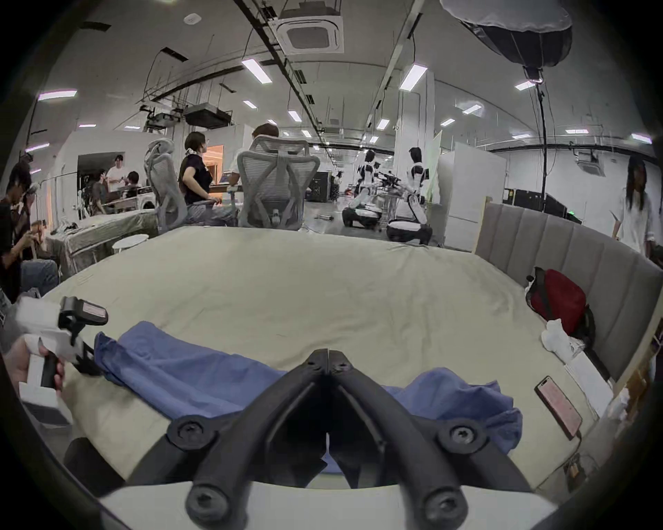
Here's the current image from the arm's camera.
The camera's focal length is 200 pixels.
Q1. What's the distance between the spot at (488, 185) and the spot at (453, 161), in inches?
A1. 27.2 in.

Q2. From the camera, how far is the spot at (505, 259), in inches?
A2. 29.5 in.

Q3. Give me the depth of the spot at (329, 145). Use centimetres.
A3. 708.6 cm.

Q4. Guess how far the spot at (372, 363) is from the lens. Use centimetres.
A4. 30.2 cm.

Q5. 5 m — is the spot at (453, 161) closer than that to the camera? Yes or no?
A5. Yes.

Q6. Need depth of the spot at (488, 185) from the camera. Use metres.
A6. 2.310 m.

